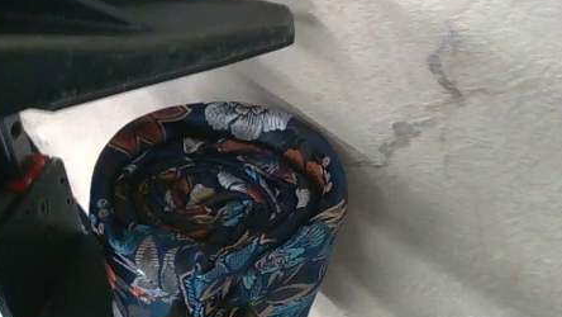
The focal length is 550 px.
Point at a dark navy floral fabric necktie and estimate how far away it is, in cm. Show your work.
Location: (218, 189)
Edge pixels: (90, 220), (334, 233)
Apparent size = √((334 − 90)² + (233 − 220)²) = 244 px
Real size ≈ 6.6 cm
Distance from the camera = focal length × real size ÷ apparent size = 550 × 6.6 ÷ 244 = 14.9 cm
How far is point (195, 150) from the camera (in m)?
0.158
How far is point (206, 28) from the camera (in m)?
0.128
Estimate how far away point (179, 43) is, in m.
0.123
